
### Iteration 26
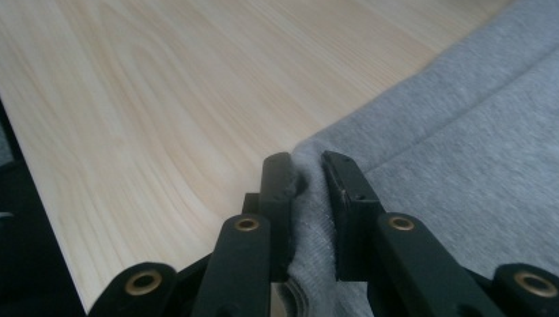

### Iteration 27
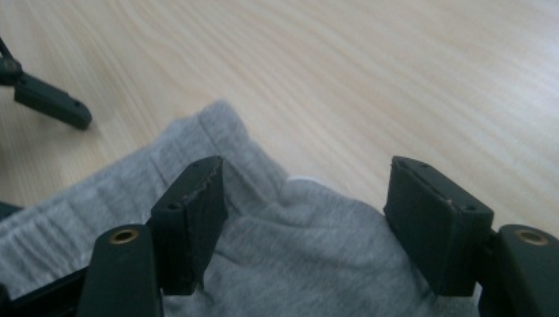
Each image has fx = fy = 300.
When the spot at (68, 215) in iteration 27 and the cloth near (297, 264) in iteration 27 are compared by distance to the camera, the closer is the cloth near (297, 264) in iteration 27.
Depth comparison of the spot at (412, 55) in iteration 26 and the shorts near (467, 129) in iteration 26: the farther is the spot at (412, 55) in iteration 26.
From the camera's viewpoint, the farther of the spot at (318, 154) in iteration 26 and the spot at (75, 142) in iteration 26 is the spot at (75, 142) in iteration 26.
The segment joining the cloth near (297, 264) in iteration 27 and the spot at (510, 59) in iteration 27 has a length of 18.8 cm.
